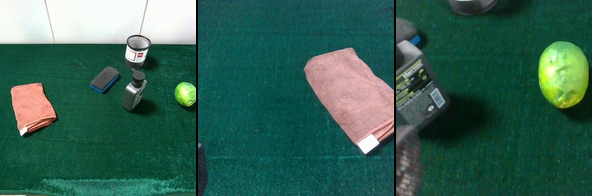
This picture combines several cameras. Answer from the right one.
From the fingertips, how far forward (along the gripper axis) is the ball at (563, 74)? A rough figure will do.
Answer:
26 centimetres
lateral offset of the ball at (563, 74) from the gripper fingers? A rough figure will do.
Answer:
2 centimetres to the right
